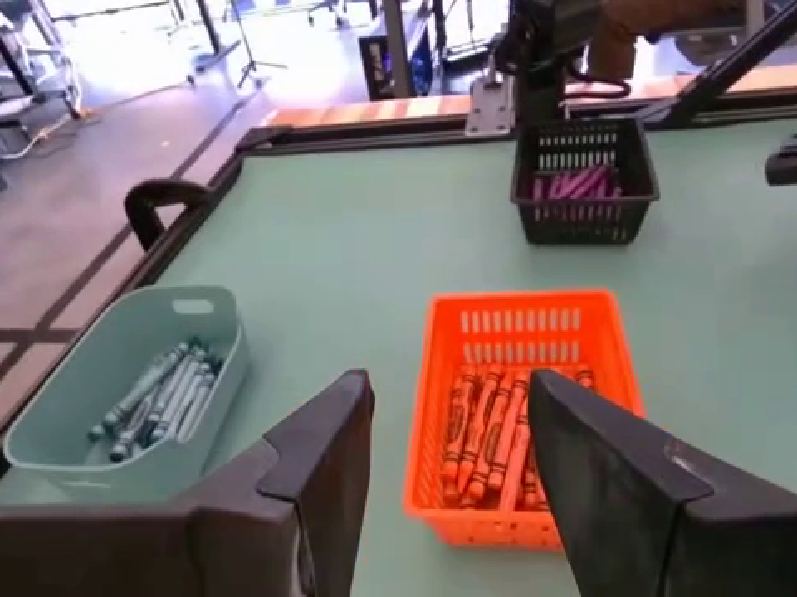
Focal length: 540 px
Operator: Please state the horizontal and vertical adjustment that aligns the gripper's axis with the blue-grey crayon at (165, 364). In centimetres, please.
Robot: 18.7 centimetres to the left, 12.5 centimetres down
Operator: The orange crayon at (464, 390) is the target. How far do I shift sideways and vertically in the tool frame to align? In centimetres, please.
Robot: 3.0 centimetres to the right, 11.6 centimetres down
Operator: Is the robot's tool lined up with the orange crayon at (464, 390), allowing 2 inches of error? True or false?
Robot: False
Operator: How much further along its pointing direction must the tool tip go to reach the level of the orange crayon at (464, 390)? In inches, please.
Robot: 8.3 inches
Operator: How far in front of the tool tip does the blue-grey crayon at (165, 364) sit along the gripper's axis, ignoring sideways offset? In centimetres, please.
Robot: 26.5 centimetres
